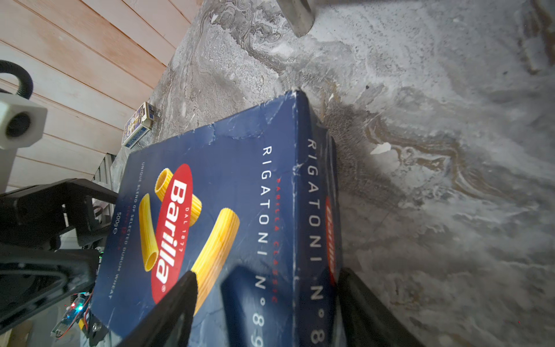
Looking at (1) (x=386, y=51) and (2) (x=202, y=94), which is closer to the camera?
(1) (x=386, y=51)

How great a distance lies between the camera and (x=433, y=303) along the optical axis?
0.101 m

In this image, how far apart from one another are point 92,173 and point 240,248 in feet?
2.123

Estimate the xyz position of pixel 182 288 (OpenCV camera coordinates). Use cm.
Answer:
(-3.2, 4.4, 7.7)

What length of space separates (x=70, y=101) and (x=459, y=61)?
0.657 meters

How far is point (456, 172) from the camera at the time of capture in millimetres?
110

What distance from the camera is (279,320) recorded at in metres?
0.077

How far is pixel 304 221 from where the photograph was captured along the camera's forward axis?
0.085 m

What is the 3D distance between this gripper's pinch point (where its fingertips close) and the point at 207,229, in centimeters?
4.3

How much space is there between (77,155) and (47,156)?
53mm

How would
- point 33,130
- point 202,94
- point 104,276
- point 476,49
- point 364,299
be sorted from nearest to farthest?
1. point 364,299
2. point 476,49
3. point 33,130
4. point 104,276
5. point 202,94

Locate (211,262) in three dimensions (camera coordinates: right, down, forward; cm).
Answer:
(-2.9, 4.8, 10.8)

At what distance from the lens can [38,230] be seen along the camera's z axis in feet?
0.550

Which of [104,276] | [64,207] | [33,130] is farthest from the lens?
[64,207]

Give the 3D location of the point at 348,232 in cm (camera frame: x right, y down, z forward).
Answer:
(5.8, 4.0, 13.3)

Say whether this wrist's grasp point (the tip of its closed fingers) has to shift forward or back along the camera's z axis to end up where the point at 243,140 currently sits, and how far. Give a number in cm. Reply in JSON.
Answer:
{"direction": "forward", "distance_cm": 2.3}

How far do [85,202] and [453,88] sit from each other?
323 millimetres

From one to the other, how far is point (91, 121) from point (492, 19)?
26.67 inches

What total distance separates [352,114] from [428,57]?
57 mm

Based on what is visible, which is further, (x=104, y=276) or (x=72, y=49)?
(x=72, y=49)

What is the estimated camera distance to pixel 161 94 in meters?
0.413

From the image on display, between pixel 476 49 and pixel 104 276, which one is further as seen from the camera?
pixel 104 276

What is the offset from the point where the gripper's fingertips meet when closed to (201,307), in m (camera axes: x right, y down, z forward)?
(-0.032, 0.018, 0.009)

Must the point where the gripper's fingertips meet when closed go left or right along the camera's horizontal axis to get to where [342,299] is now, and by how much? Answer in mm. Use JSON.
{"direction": "right", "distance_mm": 34}

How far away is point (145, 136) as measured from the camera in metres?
0.399

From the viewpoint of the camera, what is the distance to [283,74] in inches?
8.39

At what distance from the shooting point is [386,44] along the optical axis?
0.154 m
